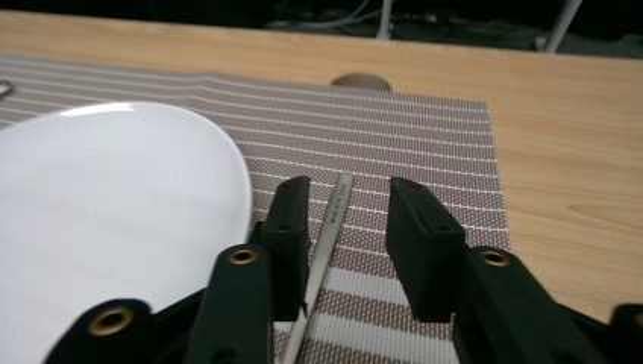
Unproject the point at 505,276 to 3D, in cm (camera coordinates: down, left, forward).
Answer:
(1.8, -3.5, 6.2)

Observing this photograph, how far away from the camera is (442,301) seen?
0.08 meters

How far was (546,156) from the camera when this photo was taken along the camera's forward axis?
0.20 metres

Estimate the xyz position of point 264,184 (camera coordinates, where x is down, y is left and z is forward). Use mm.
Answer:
(1, 33, 196)

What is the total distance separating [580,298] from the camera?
147 millimetres

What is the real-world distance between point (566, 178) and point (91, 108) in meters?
0.31

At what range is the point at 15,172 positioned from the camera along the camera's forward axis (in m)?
0.20

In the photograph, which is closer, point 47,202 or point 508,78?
point 47,202

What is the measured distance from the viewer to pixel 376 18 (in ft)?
5.57

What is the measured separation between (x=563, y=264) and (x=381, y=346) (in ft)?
0.32

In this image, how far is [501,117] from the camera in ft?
0.76

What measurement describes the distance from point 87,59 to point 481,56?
36.0cm

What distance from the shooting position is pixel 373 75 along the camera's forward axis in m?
0.27

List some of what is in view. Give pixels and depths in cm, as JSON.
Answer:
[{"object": "white plate", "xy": [97, 205], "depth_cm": 18.5}, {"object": "spoon", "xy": [326, 231], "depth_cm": 17.4}]

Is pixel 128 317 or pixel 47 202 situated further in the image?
pixel 47 202

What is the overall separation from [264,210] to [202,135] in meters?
0.07

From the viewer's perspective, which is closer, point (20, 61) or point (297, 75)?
point (297, 75)

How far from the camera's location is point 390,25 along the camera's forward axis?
1.66 metres
